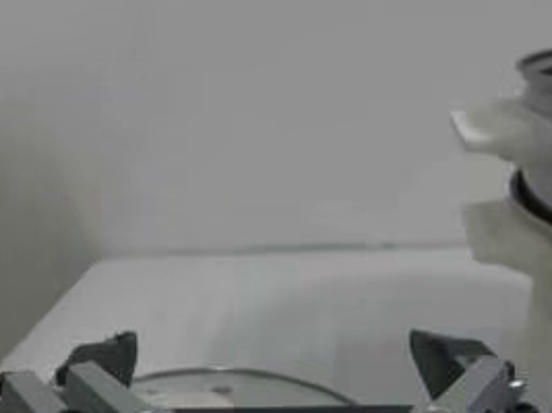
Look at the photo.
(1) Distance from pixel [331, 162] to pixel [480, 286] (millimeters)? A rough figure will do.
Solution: 195mm.
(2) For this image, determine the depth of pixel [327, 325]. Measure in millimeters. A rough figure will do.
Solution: 581mm.
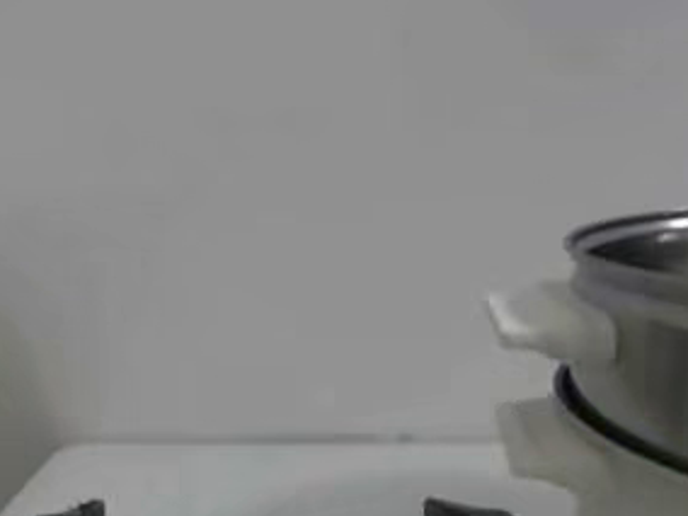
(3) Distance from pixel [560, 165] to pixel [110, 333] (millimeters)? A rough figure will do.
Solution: 417mm.
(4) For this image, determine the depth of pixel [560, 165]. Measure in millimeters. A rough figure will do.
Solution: 690mm.
